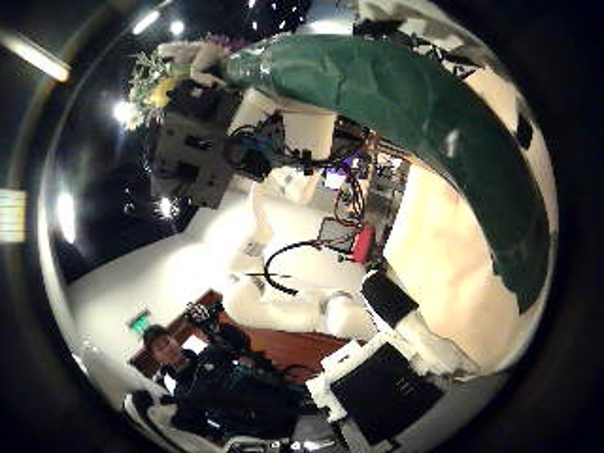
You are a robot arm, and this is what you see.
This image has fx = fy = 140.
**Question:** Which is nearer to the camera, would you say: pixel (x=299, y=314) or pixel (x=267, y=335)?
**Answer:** pixel (x=299, y=314)

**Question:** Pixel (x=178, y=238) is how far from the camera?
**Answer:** roughly 2.14 m

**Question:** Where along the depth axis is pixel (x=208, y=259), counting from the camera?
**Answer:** roughly 1.96 m

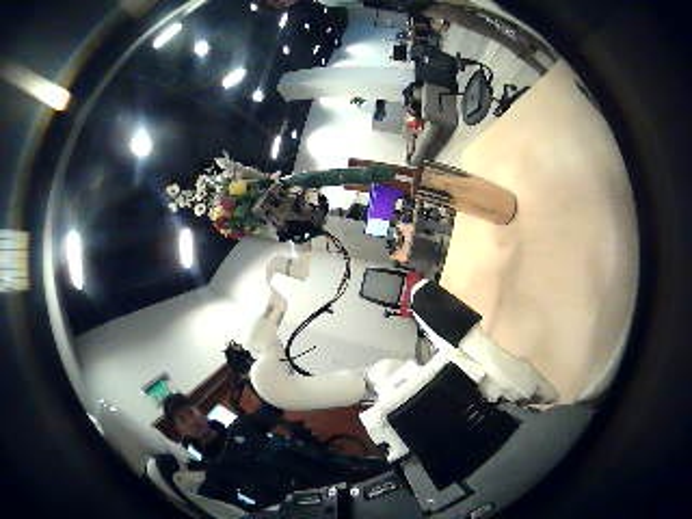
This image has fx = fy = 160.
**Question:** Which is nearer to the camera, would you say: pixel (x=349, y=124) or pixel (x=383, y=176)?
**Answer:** pixel (x=383, y=176)

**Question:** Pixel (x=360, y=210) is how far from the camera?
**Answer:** roughly 3.23 m

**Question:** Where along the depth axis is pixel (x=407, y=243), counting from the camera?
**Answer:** roughly 1.44 m

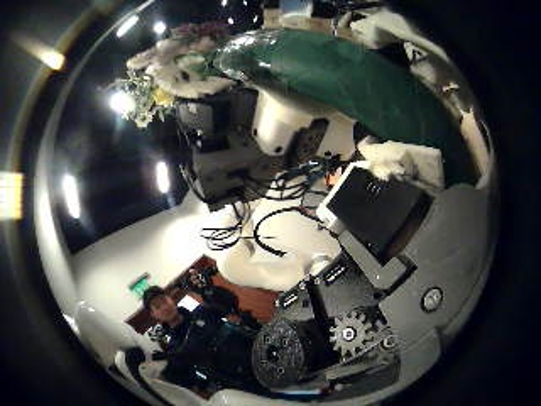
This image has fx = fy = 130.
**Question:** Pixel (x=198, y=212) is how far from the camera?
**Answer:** roughly 2.37 m

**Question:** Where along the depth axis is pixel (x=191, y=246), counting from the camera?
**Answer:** roughly 1.82 m

